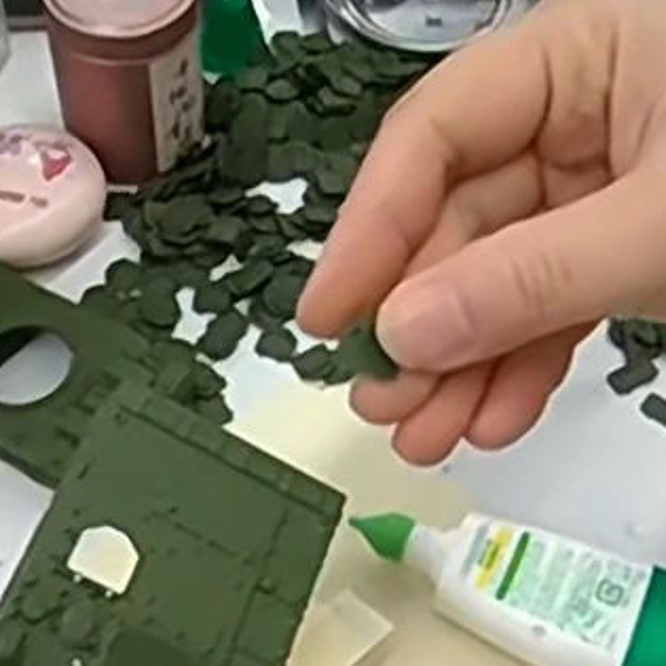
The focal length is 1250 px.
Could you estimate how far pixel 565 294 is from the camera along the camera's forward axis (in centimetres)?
21.4

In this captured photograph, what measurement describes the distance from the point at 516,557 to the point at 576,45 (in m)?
0.132

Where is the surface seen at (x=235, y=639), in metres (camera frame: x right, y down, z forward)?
(-0.016, 0.050, 0.204)

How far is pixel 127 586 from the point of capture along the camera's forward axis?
20.0 cm

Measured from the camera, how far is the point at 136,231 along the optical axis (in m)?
0.383

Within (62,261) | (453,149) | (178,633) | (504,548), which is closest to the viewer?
(178,633)

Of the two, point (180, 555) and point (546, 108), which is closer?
point (180, 555)

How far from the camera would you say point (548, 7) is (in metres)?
0.234

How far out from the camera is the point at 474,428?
9.12 inches

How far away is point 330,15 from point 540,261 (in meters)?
0.249

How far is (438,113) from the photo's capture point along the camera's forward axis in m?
0.227

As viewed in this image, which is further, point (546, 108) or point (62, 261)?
point (62, 261)

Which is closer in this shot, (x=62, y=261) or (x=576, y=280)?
(x=576, y=280)

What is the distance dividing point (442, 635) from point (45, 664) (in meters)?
0.147

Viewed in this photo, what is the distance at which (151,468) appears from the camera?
0.210 m

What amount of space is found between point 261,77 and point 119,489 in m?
0.232

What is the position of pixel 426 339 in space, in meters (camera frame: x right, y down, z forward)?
(0.016, 0.001, 0.216)

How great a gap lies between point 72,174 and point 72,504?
0.201m

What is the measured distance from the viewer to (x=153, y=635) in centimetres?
19.8

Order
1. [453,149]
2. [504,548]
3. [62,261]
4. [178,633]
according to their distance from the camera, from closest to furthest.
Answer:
[178,633]
[453,149]
[504,548]
[62,261]

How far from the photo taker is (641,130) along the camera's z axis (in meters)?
0.228

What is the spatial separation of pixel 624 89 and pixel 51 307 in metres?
0.179

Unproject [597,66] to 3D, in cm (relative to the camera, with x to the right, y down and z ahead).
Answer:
(4.8, -4.8, 23.0)
